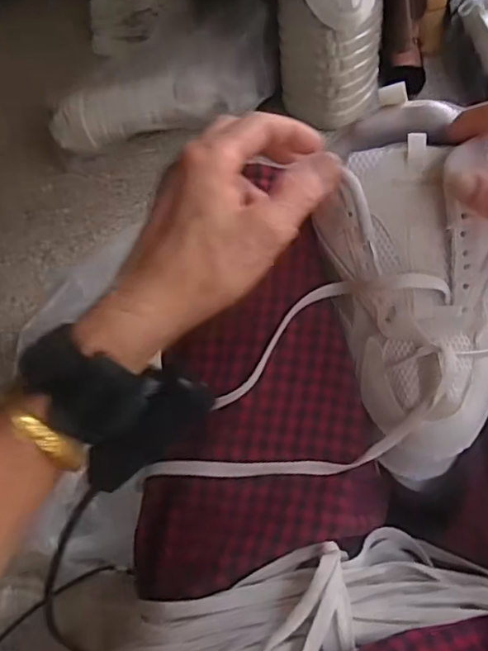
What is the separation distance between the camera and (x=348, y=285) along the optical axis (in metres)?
0.367

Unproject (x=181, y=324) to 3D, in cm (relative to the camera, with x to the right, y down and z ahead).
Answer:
(-2.7, -0.2, 27.5)

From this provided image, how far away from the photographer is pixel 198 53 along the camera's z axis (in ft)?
4.056

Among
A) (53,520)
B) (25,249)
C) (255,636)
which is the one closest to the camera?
(255,636)

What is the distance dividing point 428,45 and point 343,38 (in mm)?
363

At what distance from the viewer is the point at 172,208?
284 millimetres

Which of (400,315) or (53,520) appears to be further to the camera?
(53,520)

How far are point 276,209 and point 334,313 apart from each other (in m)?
0.117

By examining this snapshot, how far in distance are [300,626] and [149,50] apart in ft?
4.080

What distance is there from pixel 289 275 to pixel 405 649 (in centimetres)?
21.3

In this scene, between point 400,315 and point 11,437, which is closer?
point 11,437

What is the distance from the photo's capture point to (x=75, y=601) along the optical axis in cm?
61.0

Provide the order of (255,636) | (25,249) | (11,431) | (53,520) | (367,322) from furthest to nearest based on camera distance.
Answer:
1. (25,249)
2. (53,520)
3. (367,322)
4. (255,636)
5. (11,431)

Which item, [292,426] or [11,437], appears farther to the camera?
[292,426]

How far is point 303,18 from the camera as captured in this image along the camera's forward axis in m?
1.034

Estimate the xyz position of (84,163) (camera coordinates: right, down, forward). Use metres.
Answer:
(-0.322, -0.339, 1.234)

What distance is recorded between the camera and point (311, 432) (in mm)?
370

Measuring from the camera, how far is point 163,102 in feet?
3.948

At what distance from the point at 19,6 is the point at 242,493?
1.695 meters

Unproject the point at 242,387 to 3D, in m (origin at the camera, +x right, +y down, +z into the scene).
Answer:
(0.001, 0.036, 0.369)

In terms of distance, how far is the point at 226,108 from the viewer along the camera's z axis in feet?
4.051

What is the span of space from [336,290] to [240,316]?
0.209 ft

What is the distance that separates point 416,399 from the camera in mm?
344
